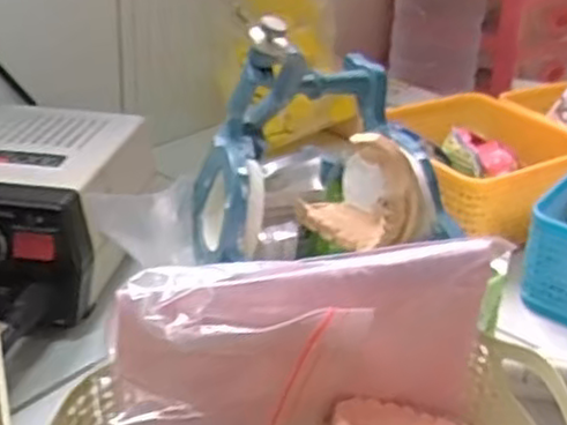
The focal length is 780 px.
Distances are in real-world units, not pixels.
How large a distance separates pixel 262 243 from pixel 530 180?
212mm

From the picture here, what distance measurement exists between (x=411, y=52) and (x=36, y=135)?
1.308 feet

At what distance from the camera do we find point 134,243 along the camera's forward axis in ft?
1.24

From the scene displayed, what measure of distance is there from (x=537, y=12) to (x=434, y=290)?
1.782ft

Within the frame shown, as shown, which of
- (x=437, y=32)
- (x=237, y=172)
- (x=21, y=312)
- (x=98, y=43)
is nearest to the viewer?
(x=237, y=172)

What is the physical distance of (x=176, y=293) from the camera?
0.26m

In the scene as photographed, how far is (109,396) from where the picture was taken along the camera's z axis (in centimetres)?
30.1

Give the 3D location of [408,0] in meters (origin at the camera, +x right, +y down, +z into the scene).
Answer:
(0.119, -0.203, 0.730)

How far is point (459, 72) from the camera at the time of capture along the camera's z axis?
2.447ft

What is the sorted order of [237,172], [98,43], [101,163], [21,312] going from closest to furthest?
1. [237,172]
2. [21,312]
3. [101,163]
4. [98,43]

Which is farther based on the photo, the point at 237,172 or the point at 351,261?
the point at 237,172

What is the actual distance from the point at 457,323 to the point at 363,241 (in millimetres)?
116

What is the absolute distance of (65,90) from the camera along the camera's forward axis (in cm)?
59.0

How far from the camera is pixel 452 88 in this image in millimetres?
751

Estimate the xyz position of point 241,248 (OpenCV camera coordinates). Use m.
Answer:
(-0.018, 0.016, 0.355)

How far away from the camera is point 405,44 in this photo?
29.38 inches

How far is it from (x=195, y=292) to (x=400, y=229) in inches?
6.60

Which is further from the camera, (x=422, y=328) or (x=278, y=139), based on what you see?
(x=278, y=139)

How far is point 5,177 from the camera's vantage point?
0.43 m

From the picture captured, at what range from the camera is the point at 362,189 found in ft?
1.45

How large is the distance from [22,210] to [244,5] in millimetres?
290

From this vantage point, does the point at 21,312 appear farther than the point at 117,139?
No

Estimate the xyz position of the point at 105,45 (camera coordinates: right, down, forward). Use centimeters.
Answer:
(-13.3, -12.6, 59.6)
